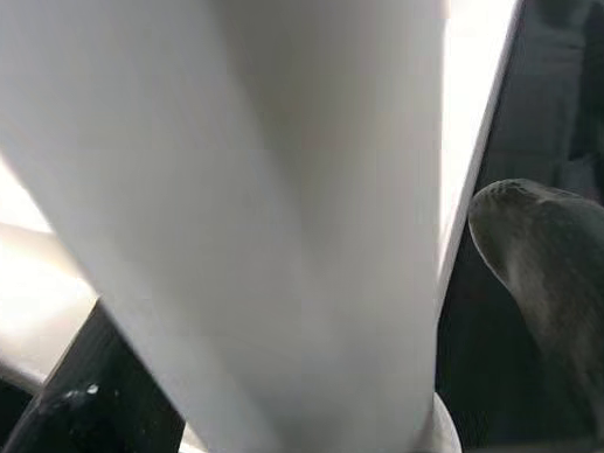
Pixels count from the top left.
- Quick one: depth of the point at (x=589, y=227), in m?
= 0.069
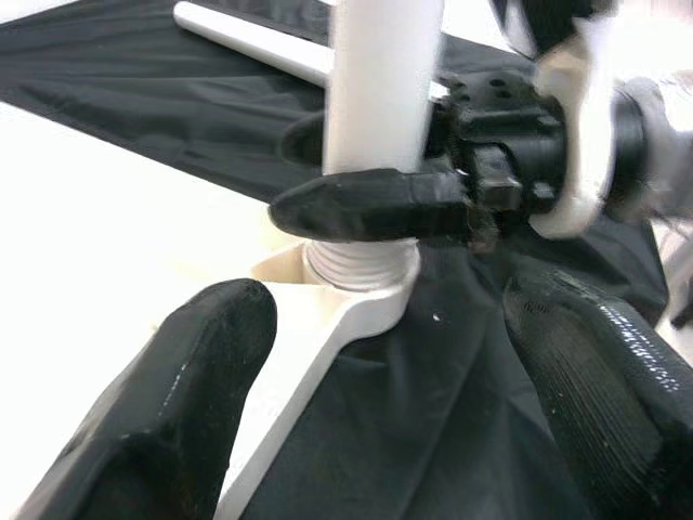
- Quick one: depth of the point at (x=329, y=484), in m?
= 0.178
